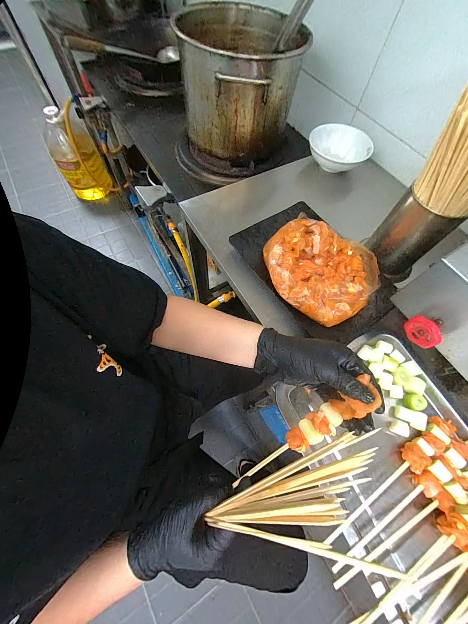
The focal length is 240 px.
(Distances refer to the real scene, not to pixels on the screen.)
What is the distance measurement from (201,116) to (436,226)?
1.873 feet

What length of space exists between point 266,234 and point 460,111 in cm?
31.1

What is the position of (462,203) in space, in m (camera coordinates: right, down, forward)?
(0.317, -0.151, 0.329)

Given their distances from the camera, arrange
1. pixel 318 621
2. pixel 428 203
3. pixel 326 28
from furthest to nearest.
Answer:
pixel 318 621
pixel 326 28
pixel 428 203

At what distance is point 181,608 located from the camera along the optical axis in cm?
80.7

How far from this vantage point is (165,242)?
1.223m

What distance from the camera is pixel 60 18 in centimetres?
72.6

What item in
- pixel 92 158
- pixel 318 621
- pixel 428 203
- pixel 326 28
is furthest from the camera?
pixel 92 158

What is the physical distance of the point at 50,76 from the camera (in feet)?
3.788

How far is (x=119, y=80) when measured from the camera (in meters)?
0.916

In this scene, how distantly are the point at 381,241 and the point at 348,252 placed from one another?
72mm

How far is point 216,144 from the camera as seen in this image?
638mm

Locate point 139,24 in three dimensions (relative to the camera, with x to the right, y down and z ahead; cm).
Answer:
(-41.2, -125.2, 102.9)

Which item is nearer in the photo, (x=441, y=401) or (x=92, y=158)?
(x=441, y=401)

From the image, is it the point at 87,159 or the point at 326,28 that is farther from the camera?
the point at 87,159

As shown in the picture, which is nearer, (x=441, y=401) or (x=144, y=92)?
(x=441, y=401)

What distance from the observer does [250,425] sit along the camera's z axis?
3.443 feet

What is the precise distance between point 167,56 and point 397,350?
1.355m

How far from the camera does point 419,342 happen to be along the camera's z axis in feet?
1.159

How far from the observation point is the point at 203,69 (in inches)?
20.67

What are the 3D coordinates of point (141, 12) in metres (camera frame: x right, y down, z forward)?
(-0.392, -1.269, 1.001)

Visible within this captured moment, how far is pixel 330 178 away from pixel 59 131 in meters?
1.526

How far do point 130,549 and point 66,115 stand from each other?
1.869 metres
